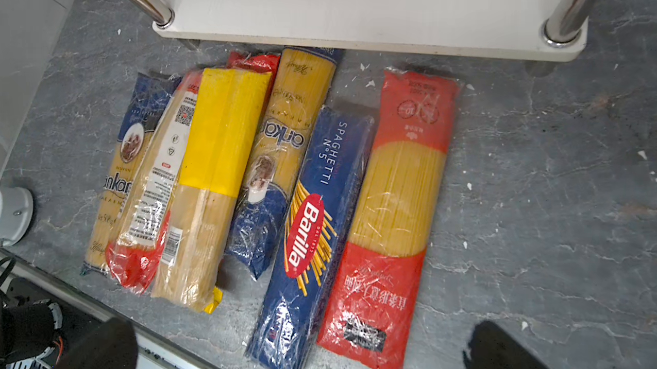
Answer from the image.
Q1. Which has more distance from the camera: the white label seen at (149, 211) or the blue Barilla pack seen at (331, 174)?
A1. white label

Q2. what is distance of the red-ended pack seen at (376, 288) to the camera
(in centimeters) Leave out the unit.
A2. 34.1

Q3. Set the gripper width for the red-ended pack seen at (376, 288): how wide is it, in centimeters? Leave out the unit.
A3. 7.6

